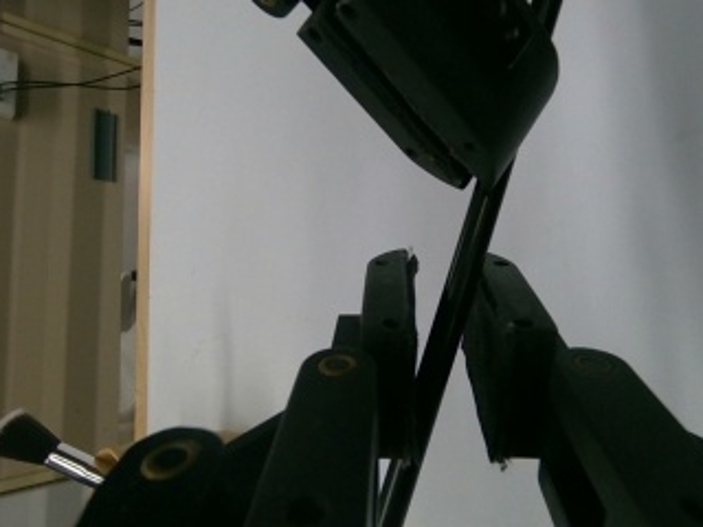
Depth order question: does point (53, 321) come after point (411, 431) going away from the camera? yes
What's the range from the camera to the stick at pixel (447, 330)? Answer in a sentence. Seen from the camera, the stick at pixel (447, 330) lies at a depth of 7.9 centimeters.
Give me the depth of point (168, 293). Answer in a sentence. Point (168, 293) sits 42.0 centimeters from the camera.
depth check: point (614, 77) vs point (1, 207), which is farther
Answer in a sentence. Between point (614, 77) and point (1, 207), the one lying at greater depth is point (1, 207).
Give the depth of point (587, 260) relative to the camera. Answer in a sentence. The camera is separated from point (587, 260) by 15.5 centimeters.
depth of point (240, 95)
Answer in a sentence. Point (240, 95) is at a depth of 34.6 centimeters.
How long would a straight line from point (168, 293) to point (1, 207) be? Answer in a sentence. The real-world distance between point (168, 293) and point (1, 207) is approximately 114.8 centimeters.
